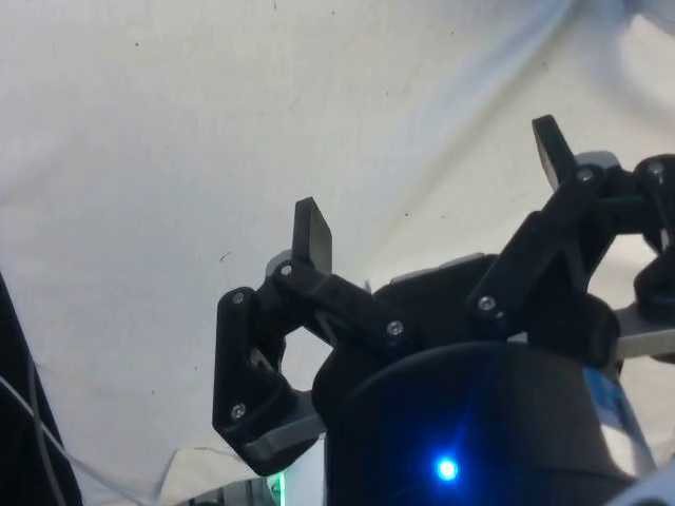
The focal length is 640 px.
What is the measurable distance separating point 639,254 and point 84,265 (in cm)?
57.6

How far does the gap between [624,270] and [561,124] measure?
0.661 feet

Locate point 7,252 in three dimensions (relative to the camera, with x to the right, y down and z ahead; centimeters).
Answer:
(-32.8, -1.2, 64.0)

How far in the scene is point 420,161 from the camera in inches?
23.70

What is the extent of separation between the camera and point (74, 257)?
648mm

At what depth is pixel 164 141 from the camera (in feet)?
1.894

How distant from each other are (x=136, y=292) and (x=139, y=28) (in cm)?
27.6

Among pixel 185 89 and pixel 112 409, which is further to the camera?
pixel 112 409

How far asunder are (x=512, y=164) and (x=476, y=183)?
0.037 metres

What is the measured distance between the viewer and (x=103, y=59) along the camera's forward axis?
0.531 m

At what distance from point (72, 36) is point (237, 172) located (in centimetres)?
17.3

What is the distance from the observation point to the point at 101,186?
0.601 metres

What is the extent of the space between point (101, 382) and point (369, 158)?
0.416 m

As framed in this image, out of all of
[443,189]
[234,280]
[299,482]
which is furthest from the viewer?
[299,482]

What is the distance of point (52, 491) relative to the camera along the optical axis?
0.856m

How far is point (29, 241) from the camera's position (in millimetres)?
634

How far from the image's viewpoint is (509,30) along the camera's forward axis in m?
0.536

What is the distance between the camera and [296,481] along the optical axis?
0.873 meters

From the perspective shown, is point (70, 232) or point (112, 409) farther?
point (112, 409)

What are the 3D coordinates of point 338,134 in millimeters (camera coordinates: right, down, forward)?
(-2, -118, 582)

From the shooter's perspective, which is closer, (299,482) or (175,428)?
(175,428)

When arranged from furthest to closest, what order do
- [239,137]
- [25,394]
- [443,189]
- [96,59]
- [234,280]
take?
[25,394], [234,280], [443,189], [239,137], [96,59]

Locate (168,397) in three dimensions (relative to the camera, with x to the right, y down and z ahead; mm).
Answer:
(-206, 161, 775)
